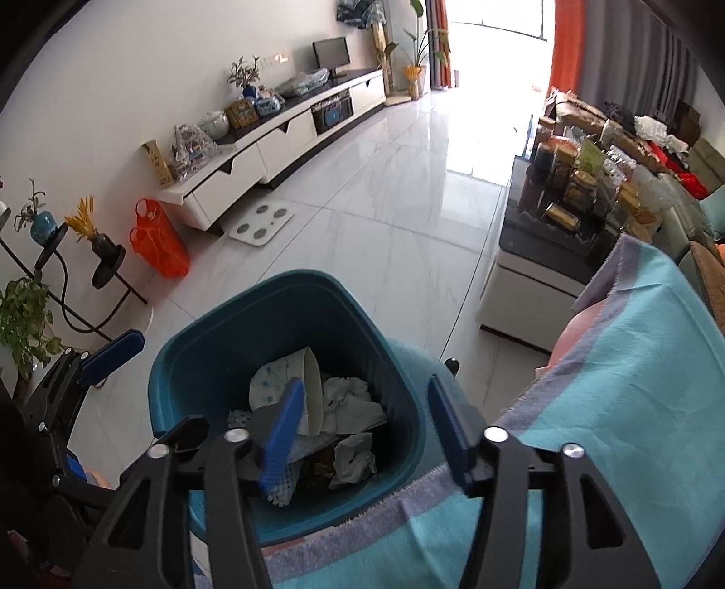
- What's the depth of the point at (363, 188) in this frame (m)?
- About 1.397 m from the camera.
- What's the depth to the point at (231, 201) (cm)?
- Roughly 126.6 cm from the viewpoint.
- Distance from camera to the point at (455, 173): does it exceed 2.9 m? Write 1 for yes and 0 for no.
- 0
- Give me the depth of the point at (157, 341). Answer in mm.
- About 1032 mm from the camera.
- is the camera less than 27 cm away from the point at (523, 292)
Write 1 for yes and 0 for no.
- 0
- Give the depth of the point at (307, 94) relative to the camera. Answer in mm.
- Somewhere near 1435 mm.
